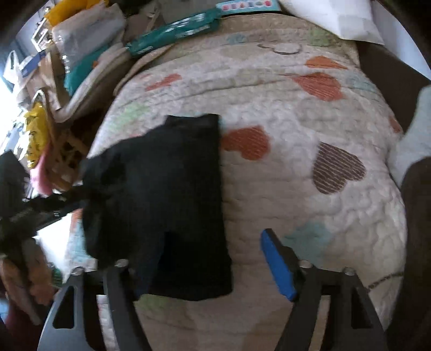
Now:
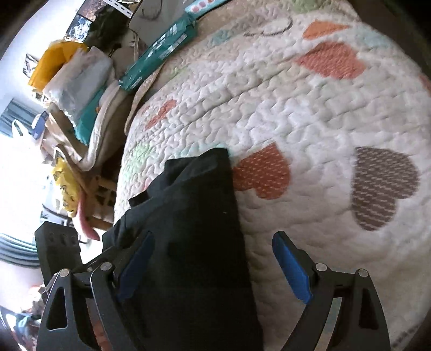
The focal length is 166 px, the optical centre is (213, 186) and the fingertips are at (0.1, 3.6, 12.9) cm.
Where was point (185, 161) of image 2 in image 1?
[184, 119]
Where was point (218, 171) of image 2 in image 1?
[212, 131]
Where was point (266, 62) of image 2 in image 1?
[269, 71]
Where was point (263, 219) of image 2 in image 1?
[244, 173]
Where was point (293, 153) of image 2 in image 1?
[273, 134]
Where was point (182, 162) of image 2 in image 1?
[182, 119]
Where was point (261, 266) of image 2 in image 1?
[238, 207]
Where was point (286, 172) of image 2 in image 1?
[266, 145]
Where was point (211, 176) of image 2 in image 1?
[206, 133]
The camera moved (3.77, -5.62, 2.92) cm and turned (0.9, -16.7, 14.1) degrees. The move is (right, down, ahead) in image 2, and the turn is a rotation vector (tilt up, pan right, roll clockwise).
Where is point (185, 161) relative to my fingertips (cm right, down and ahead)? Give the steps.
Match in image 1: (184, 119)
Lens distortion: too large to triangulate
Depth ≈ 20.1 cm
Right of the camera = (x - centre x) * depth / focal length = (185 - 213) * 20.1 / 166 = -3.4 cm
Down from the camera = (y - centre y) * depth / focal length = (161 - 186) * 20.1 / 166 = -3.0 cm
Offset = (right, down, depth) - fingertips = (-3.4, -3.0, 20.1) - (0.1, 3.6, 12.9) = (-3.5, -6.6, 7.2) cm
Is that point where the fingertips would close? no
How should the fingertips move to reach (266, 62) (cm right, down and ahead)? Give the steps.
Match in image 1: (269, 71)
Lens distortion: too large to triangulate
Depth ≈ 17.4 cm
Right of the camera ≈ 7.3 cm
Down from the camera ≈ -17.1 cm
Offset = (right, down, depth) - fingertips = (7.3, -17.1, 17.4) - (0.1, 3.6, 12.9) = (7.2, -20.7, 4.5) cm
Is that point where the fingertips would close? no
